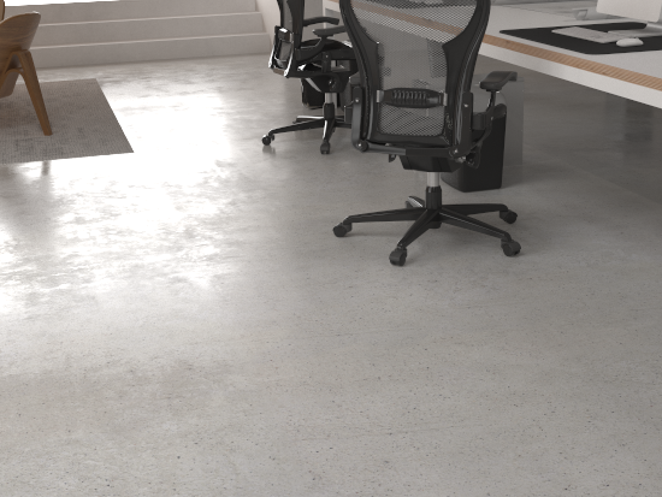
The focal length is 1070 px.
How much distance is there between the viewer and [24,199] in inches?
206

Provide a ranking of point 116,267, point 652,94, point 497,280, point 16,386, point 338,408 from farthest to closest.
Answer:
point 116,267 > point 497,280 > point 652,94 > point 16,386 > point 338,408

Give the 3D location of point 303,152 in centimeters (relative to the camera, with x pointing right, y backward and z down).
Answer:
(-15, -600, -54)

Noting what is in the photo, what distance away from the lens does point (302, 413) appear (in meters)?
2.92

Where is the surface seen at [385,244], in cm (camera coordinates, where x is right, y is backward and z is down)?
(22, -433, -1)

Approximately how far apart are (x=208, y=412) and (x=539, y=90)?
5.30 meters

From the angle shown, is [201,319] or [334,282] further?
[334,282]

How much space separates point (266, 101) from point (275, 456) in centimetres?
514

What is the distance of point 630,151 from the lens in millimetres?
5763

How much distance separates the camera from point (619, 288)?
12.3 ft

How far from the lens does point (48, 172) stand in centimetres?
573

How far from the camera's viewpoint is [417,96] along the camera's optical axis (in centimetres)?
397

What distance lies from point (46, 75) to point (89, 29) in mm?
968

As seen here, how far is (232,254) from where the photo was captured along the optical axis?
14.0 feet

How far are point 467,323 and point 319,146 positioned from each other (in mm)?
2812

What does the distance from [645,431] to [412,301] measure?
1133 millimetres

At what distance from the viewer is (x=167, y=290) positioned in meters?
3.90

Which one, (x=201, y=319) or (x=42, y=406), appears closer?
(x=42, y=406)

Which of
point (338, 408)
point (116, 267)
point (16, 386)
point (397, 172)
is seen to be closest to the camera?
point (338, 408)

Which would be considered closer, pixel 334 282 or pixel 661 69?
pixel 661 69

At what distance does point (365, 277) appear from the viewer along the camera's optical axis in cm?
396

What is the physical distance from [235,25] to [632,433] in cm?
817

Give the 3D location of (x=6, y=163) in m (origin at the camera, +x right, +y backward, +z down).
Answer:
(-1.81, -5.98, -0.48)
